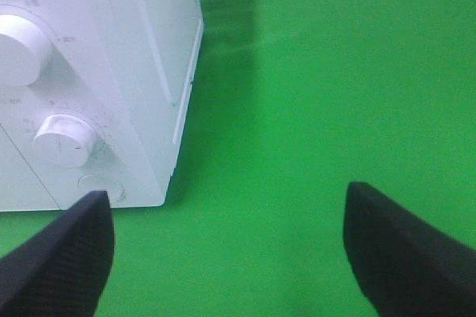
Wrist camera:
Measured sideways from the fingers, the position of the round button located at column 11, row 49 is 11.1cm left.
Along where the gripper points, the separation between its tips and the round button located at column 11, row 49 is 11.6cm.
